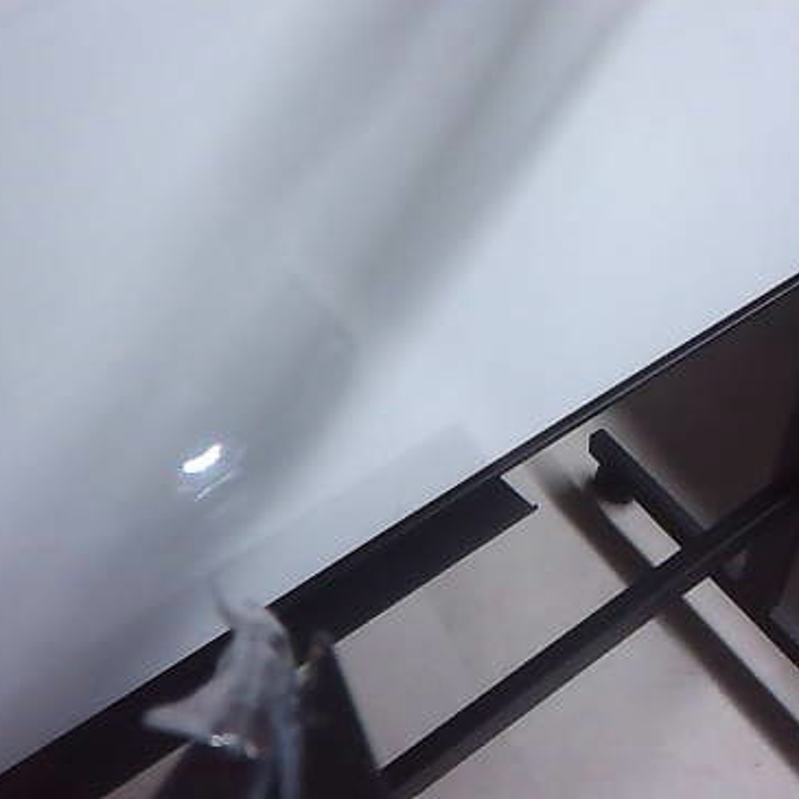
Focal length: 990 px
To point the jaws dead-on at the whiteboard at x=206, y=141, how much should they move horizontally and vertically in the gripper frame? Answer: You'd move 5.4 centimeters to the left and 4.2 centimeters down.
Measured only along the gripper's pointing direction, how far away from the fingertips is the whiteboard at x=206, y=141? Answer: Roughly 24.8 centimeters ahead of the tips.
